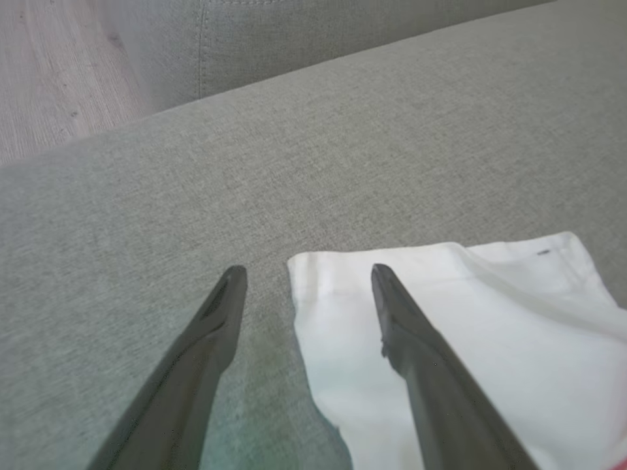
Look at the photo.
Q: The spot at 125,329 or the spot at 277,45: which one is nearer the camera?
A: spot at 125,329
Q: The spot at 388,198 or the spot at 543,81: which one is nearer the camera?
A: spot at 388,198
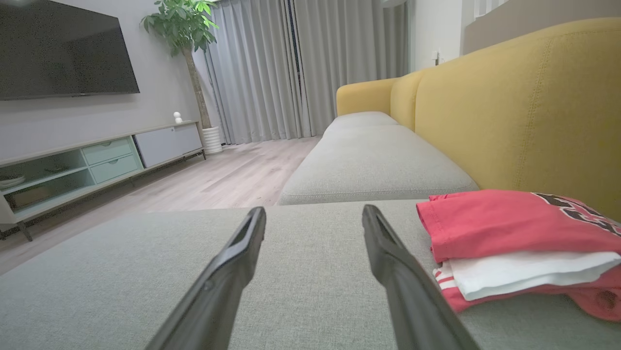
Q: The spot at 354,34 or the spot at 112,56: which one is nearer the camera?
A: spot at 112,56
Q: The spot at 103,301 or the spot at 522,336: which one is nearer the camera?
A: spot at 522,336
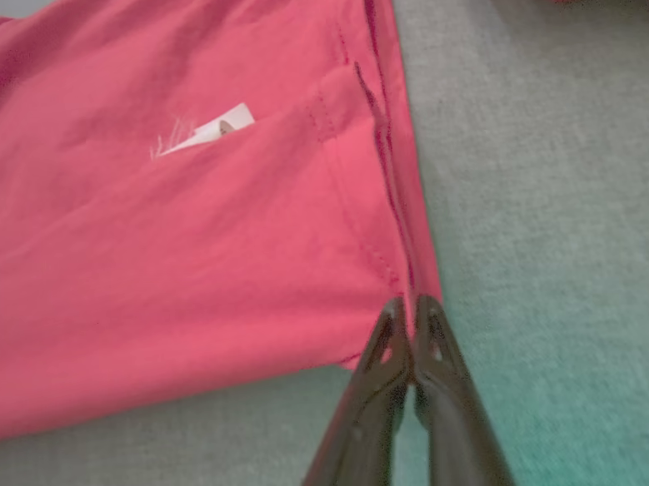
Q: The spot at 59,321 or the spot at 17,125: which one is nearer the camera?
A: spot at 59,321
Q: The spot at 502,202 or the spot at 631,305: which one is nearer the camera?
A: spot at 631,305
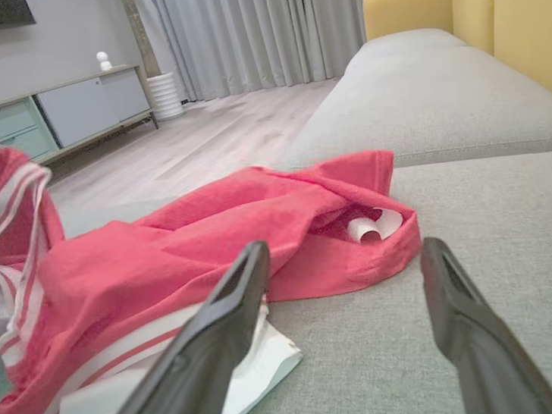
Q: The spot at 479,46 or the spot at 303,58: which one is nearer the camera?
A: spot at 479,46
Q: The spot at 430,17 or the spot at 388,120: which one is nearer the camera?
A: spot at 388,120
